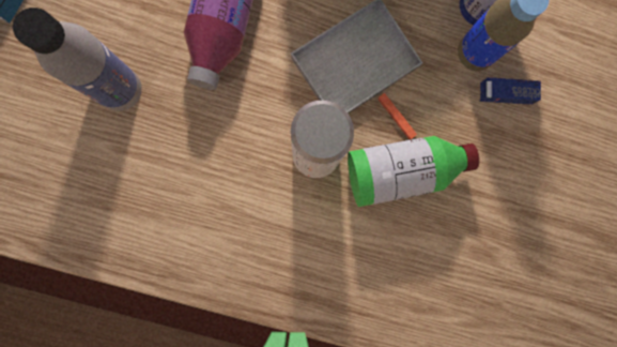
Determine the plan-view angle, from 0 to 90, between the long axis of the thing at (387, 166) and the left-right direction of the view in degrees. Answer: 11
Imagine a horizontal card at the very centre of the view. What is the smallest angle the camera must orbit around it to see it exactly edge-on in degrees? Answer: 84
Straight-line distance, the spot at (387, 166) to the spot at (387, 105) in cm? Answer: 9.3
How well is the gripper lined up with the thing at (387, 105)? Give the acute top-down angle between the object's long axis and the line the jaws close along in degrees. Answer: 51
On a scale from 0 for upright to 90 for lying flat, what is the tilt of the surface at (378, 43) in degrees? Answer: 90
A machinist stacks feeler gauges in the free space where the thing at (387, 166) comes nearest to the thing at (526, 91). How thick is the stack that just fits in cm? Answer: 6.0
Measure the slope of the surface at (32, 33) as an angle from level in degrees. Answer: 0
